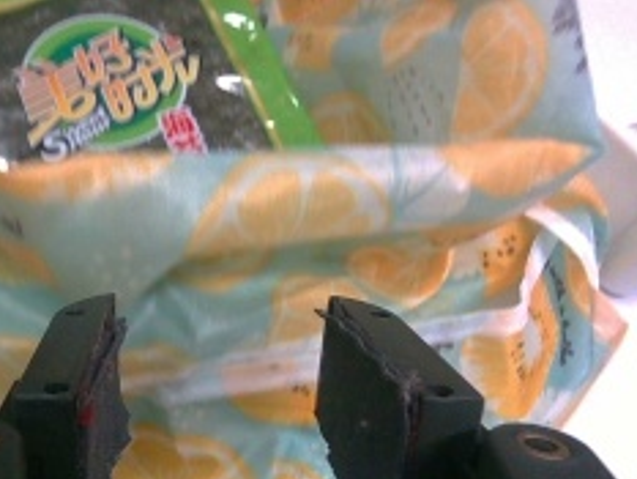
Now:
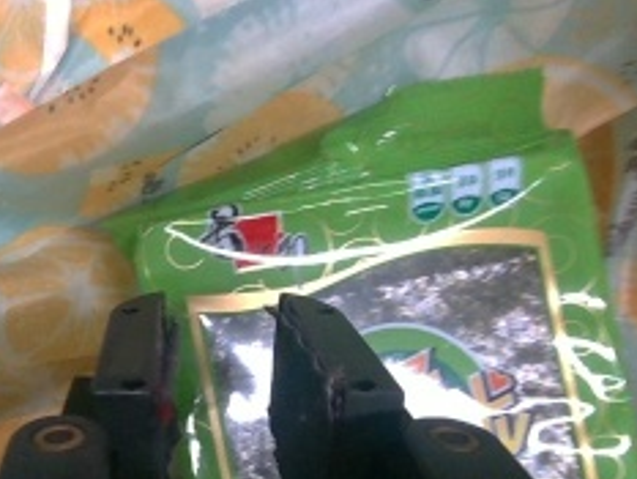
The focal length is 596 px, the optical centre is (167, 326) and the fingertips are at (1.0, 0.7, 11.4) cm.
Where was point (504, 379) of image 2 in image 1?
[175, 39]
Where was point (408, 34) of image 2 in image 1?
out of view
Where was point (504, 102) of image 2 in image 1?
out of view
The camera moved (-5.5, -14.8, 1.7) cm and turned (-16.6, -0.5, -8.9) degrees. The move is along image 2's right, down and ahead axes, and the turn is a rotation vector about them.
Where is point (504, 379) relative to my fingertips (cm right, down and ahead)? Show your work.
Same point in image 1: (175, 39)
Lens distortion: small
Without the rotation = (175, 39) rotated by (16.6, 0.5, 8.9) degrees = (252, -209)
Parallax in y = -209 - 379 = -588 px
Pixels from centre = -209 - 326 = -535 px
Depth = (focal length * move down - pixels from centre * move ahead) / parallax = (596 * (-14.8) - (-535) * 1.7) / (-588) = (-8820.8 - (-909.5)) / (-588) = -7911.3 / (-588) = 13.5 cm
Right of the camera = (x - centre x) * depth / focal length = (504 - 167) * 13.5 / 596 = 7.6 cm
Down from the camera = (y - centre y) * depth / focal length = (379 - 326) * 13.5 / 596 = 1.2 cm
Offset = (right, down, depth) - fingertips = (7.6, 1.2, 13.5) - (1.0, 0.7, 11.4) = (6.6, 0.5, 2.1) cm
Would the fingertips close on that exact spot? no
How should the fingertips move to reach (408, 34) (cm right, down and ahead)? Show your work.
Same point in image 1: out of view, so can't triangulate
Depth: about 13.6 cm
Right of the camera = (x - centre x) * depth / focal length = (408 - 167) * 13.6 / 596 = 5.5 cm
Down from the camera = (y - centre y) * depth / focal length = (34 - 326) * 13.6 / 596 = -6.7 cm
Offset = (right, down, depth) - fingertips = (5.5, -6.7, 13.6) - (1.0, 0.7, 11.4) = (4.5, -7.4, 2.2) cm
Would the fingertips close on that exact spot? no
